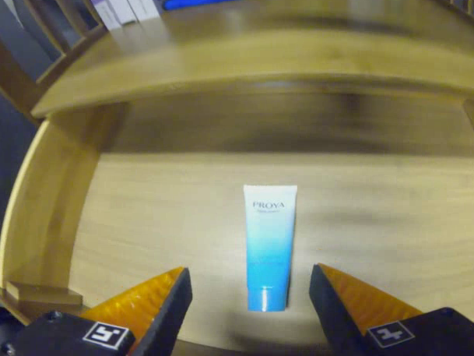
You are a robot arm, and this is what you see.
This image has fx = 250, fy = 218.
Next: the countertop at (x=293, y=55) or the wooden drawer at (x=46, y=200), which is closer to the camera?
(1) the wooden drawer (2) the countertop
2
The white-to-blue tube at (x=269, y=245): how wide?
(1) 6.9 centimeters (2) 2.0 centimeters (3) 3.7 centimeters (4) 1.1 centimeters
3
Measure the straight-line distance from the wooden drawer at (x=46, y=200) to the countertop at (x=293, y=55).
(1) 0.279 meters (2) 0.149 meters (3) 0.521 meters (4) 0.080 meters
1
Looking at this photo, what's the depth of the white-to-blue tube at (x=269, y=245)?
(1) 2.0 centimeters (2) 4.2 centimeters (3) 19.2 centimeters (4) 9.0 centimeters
3
